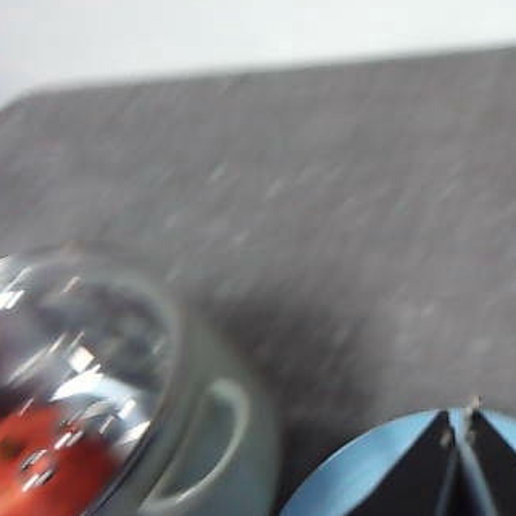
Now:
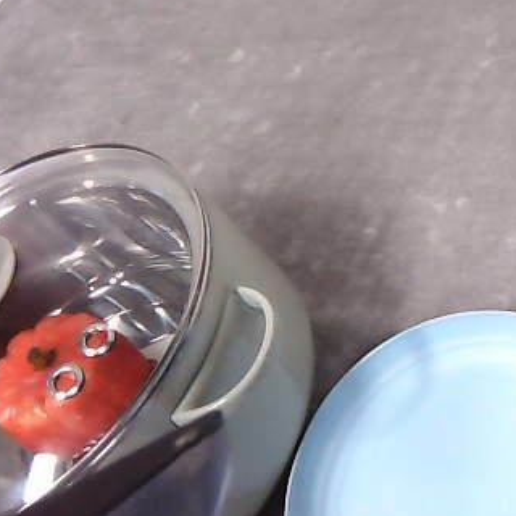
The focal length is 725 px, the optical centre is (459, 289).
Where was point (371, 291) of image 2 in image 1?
[342, 390]
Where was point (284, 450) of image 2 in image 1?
out of view
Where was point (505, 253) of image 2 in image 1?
[471, 359]
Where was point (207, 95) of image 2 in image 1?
[185, 210]
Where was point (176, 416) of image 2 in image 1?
[145, 507]
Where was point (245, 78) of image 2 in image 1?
[224, 195]
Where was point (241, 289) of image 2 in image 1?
[213, 387]
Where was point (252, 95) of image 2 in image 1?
[229, 211]
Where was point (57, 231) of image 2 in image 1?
[30, 329]
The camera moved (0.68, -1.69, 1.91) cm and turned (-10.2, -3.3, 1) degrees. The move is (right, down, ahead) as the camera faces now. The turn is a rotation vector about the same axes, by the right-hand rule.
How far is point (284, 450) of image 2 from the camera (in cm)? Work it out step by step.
Same point in image 1: out of view, so can't triangulate
Depth by eye ≈ 40.4 cm
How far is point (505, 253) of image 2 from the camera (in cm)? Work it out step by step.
Same point in image 1: (471, 359)
Lens distortion: small
Corrected for the turn = (471, 359) rotated by (10.2, 3.3, -1) degrees = (513, 229)
Parallax in y = 229 - 253 = -24 px
Pixels from centre = 229 - 289 = -60 px
Depth = (focal length · move down - pixels from centre · move ahead) / parallax = (725 · (-1.69) - (-60) · 1.91) / (-24) = (-1225.25 - (-114.6)) / (-24) = -1110.65 / (-24) = 46.3 cm
